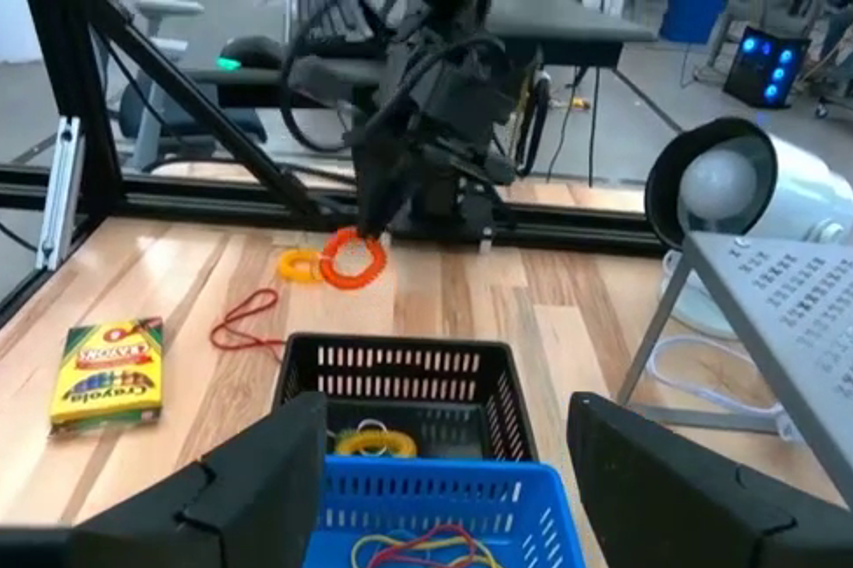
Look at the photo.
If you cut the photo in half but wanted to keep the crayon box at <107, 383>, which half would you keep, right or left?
left
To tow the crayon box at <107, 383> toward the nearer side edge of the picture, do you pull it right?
no
